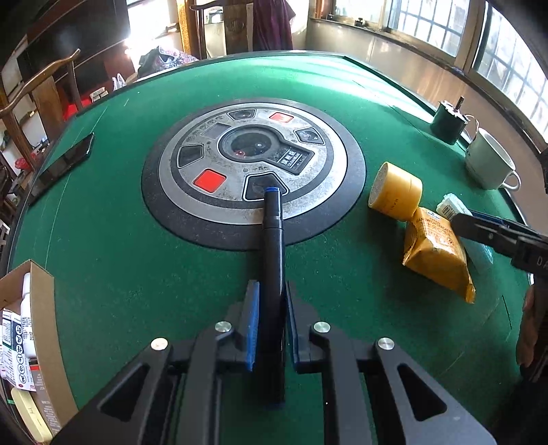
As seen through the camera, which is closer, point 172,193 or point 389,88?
point 172,193

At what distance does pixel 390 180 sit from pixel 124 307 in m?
0.212

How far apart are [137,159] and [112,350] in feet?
0.641

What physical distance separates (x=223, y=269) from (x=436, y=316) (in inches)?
6.52

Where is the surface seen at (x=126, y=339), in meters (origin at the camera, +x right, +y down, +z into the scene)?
(-0.102, 0.075, 0.107)

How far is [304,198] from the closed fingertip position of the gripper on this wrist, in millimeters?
75

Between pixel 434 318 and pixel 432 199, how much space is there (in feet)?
0.411

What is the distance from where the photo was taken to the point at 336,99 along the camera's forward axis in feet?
0.880

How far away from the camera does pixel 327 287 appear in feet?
0.430

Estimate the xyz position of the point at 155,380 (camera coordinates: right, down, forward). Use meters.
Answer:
(-0.038, 0.048, 0.047)

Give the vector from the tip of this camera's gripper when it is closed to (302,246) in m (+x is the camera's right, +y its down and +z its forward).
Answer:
(0.021, -0.024, 0.015)

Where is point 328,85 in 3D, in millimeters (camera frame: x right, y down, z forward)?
(99, -260, 300)

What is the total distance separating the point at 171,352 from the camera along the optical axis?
0.211 feet

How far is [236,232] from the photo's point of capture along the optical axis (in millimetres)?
149

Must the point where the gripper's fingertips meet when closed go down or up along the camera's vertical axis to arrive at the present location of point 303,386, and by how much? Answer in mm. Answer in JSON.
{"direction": "down", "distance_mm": 57}

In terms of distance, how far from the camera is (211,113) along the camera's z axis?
23.4 cm

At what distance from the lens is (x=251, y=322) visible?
0.084 m

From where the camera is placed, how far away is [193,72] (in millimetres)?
348

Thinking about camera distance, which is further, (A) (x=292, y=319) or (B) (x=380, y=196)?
(B) (x=380, y=196)

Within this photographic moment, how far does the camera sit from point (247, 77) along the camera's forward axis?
0.310 meters

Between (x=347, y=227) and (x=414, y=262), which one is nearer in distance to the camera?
(x=414, y=262)

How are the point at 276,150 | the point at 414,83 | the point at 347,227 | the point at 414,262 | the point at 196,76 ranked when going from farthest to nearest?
the point at 414,83
the point at 196,76
the point at 276,150
the point at 347,227
the point at 414,262

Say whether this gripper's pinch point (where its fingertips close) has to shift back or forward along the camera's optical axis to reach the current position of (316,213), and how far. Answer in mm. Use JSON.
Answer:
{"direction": "forward", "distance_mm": 28}

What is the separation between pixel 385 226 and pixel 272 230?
94 millimetres

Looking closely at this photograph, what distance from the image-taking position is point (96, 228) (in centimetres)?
14.9

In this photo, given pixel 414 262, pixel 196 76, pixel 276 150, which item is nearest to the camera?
pixel 414 262

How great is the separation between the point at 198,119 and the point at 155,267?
190 mm
